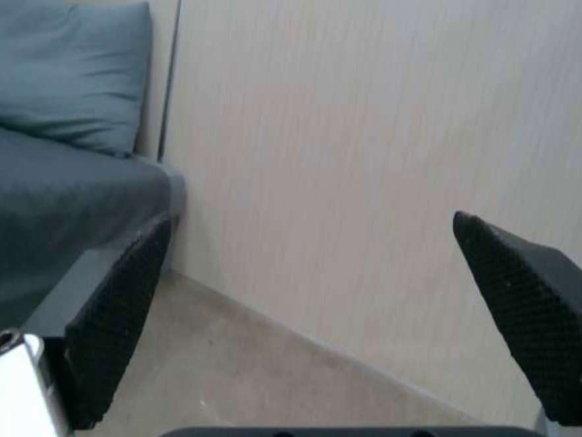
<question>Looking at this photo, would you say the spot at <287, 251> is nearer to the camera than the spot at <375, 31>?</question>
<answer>no</answer>
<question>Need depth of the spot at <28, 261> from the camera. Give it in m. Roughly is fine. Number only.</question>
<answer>0.63</answer>
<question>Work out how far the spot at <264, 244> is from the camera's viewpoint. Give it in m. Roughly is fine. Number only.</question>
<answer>1.12</answer>
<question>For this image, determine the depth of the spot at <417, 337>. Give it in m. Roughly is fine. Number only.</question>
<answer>0.99</answer>
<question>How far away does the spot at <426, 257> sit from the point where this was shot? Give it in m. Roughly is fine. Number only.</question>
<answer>0.95</answer>
